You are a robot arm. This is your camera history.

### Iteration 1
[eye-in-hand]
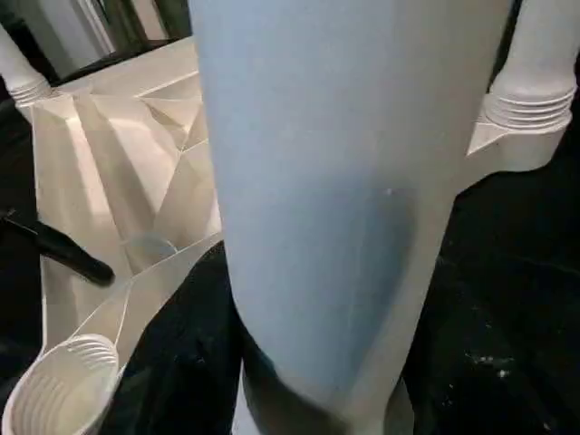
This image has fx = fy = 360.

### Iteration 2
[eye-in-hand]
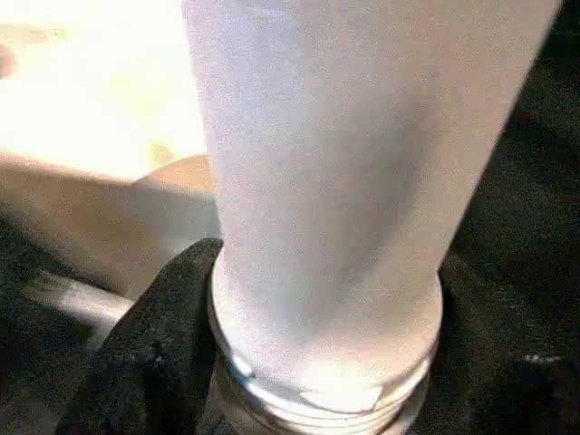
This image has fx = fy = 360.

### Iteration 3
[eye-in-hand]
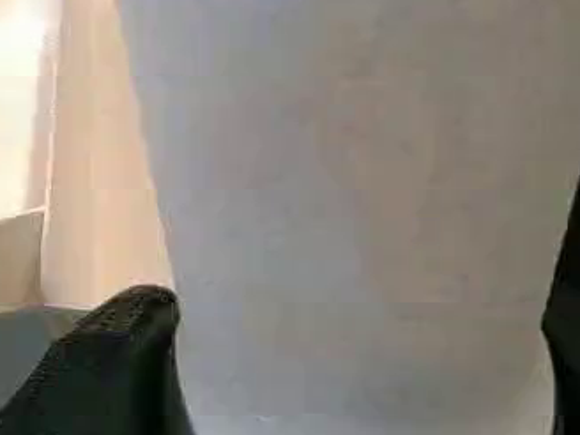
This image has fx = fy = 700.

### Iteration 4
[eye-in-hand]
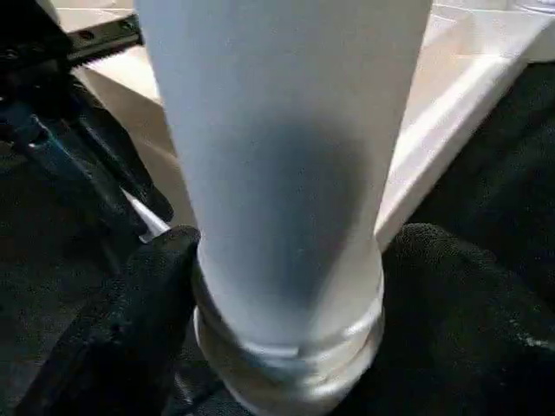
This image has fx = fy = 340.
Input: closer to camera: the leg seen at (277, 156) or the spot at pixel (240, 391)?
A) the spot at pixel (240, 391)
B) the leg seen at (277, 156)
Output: B) the leg seen at (277, 156)
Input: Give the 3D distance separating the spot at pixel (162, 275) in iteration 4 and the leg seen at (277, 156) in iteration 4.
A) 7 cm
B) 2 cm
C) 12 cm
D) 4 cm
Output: D) 4 cm
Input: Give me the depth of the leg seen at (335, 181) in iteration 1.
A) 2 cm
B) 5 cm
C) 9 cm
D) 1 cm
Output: B) 5 cm
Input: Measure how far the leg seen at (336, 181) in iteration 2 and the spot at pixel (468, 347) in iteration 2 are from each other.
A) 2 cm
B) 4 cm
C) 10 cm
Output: B) 4 cm
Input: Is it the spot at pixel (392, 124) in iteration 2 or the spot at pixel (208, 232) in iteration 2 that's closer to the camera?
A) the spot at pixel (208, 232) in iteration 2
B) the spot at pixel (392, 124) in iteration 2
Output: B) the spot at pixel (392, 124) in iteration 2
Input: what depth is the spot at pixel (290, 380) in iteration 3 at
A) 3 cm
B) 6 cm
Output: B) 6 cm
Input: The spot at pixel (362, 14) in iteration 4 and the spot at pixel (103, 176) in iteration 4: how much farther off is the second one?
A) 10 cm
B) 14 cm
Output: A) 10 cm
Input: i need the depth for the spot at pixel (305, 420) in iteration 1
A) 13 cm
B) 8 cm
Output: B) 8 cm
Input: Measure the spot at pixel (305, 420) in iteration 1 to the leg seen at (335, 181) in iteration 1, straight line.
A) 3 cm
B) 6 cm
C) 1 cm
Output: B) 6 cm
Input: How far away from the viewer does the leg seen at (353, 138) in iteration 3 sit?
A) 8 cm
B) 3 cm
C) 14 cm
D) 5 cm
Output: D) 5 cm
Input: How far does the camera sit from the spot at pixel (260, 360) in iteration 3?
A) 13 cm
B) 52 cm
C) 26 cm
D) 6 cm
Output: D) 6 cm
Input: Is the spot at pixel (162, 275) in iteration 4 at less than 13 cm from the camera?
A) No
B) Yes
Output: B) Yes
